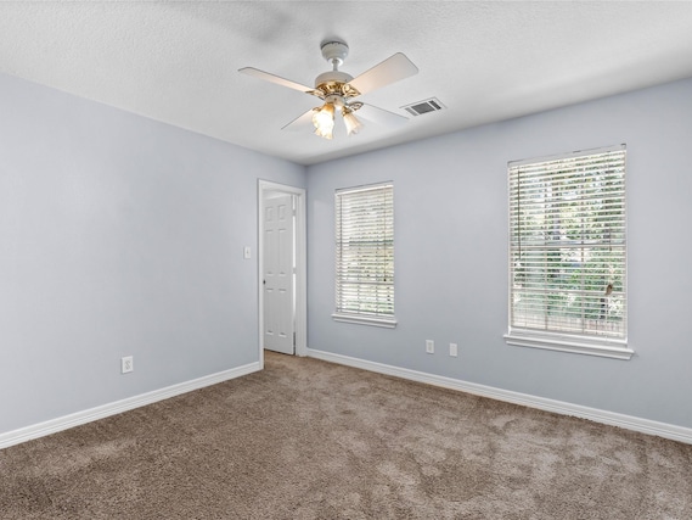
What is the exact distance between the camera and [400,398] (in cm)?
342

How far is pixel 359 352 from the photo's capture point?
441 centimetres

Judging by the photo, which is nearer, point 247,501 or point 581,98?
point 247,501

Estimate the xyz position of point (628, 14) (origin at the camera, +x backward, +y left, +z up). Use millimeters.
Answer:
(-1921, -1427, 1241)

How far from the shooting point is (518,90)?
278 centimetres

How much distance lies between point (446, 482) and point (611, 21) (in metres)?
2.62

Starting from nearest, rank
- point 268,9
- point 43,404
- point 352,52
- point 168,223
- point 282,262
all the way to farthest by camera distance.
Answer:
point 268,9
point 352,52
point 43,404
point 168,223
point 282,262

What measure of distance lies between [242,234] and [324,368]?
1.76m

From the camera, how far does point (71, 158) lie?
288 cm

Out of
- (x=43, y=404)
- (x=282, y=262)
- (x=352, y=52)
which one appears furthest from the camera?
(x=282, y=262)

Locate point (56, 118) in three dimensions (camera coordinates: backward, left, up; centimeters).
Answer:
(-280, 211, 103)

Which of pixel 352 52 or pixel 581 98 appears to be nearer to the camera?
pixel 352 52

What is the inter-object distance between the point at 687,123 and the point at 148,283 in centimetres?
426

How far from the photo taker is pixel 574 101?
295 centimetres

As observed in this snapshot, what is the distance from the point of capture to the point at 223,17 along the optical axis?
6.44 ft

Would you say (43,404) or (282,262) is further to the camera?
(282,262)

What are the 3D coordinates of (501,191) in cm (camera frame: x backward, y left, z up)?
(-337, -138, 60)

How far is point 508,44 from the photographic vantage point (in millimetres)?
2194

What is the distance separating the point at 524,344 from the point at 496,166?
1569mm

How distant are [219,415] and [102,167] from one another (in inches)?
86.2

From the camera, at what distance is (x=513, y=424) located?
2866mm

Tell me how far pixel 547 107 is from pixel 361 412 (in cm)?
290

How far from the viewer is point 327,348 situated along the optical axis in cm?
472
